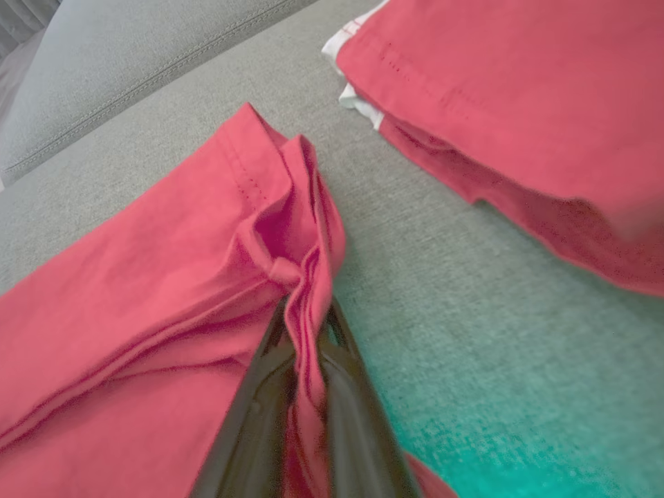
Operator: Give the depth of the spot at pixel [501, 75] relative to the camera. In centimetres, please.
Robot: approx. 10.3 centimetres
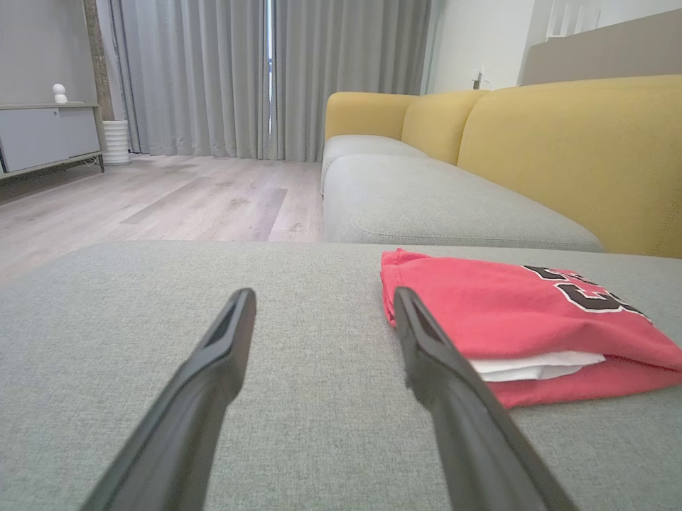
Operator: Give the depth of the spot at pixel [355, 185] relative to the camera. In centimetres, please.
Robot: approx. 99.2 centimetres
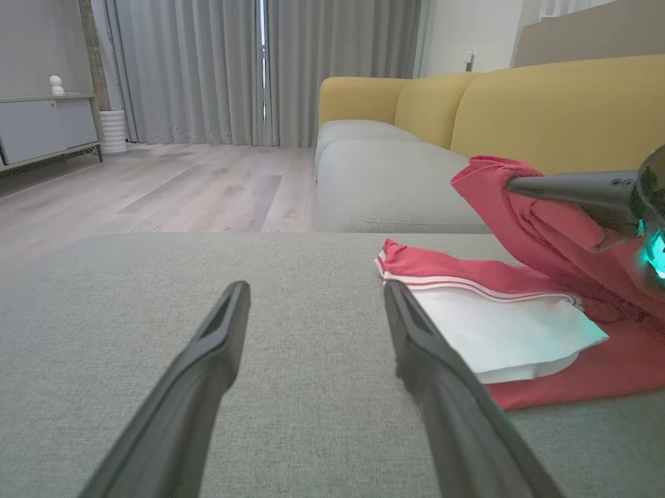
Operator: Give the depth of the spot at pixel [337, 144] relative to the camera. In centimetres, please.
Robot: approx. 146.7 centimetres
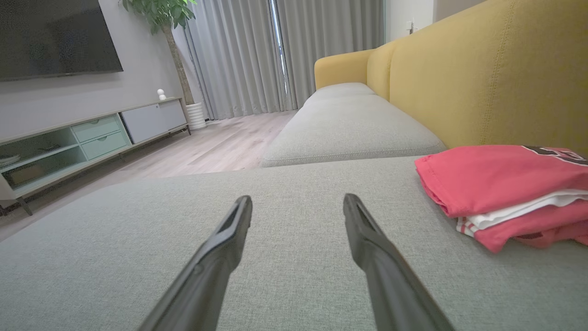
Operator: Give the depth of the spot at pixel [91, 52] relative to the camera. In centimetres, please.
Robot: approx. 204.1 centimetres
